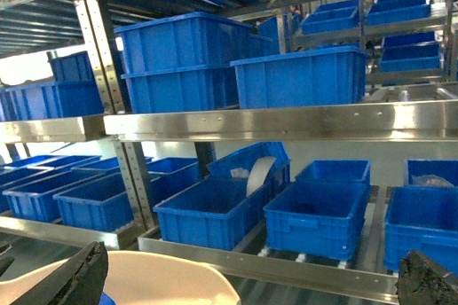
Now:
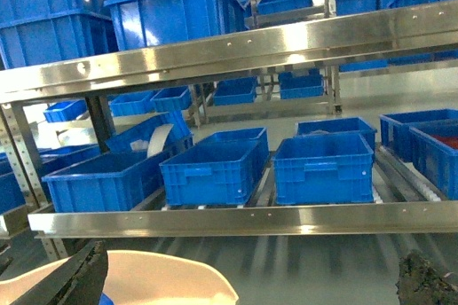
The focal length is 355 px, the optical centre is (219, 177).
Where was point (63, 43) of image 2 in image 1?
[187, 93]
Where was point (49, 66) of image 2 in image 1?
[172, 115]
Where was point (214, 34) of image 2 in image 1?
[341, 99]
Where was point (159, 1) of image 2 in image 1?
[286, 64]
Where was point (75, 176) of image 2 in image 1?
[184, 212]
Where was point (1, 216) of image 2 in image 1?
[115, 234]
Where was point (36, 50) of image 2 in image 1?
[162, 97]
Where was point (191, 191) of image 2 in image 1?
[293, 238]
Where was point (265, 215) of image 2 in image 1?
[372, 280]
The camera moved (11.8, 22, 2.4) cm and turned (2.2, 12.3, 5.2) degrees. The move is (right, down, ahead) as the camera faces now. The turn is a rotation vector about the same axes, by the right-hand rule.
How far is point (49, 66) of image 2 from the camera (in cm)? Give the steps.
Match in image 1: (172, 115)
Lens distortion: small
Corrected for the turn = (172, 115) rotated by (-2.2, -12.3, -5.2) degrees = (86, 134)
Shift in y = 134 - 66 = 68 px
Pixels from centre = 134 - 177 = -43 px
Depth = (focal length · move down - pixels from centre · move ahead) / shift = (355 · 22 - (-43) · 2.4) / 68 = (7810 - (-103.2)) / 68 = 7913.2 / 68 = 116.4 cm
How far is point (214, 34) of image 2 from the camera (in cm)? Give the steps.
Match in image 1: (341, 99)
Lens distortion: small
Corrected for the turn = (341, 99) rotated by (-2.2, -12.3, -5.2) degrees = (254, 110)
Shift in y = 110 - 34 = 76 px
Pixels from centre = 110 - 177 = -67 px
Depth = (focal length · move down - pixels from centre · move ahead) / shift = (355 · 22 - (-67) · 2.4) / 76 = (7810 - (-160.8)) / 76 = 7970.8 / 76 = 104.9 cm
